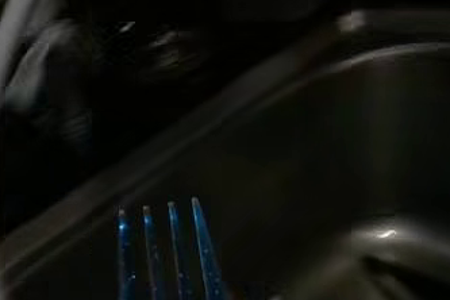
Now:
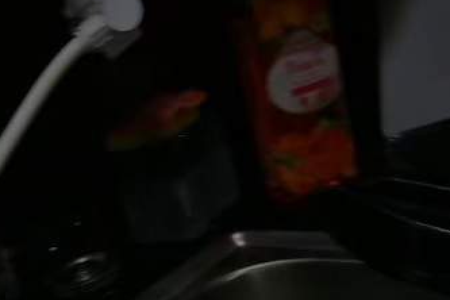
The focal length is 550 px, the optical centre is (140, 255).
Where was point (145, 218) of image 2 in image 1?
out of view
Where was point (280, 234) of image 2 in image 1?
[406, 15]
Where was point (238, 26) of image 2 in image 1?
out of view
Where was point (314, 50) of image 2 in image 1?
out of view
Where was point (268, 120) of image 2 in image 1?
out of view
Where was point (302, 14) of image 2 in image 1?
out of view
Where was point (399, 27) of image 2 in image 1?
out of view
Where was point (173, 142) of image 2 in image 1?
out of view
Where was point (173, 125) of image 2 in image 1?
out of view
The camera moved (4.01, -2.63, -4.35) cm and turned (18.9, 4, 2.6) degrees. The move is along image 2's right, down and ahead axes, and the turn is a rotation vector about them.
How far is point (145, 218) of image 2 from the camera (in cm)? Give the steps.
Match in image 1: out of view, so can't triangulate
Depth by eye ≈ 55.5 cm
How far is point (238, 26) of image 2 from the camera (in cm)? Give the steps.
Match in image 1: out of view, so can't triangulate
Depth by eye ≈ 52.7 cm
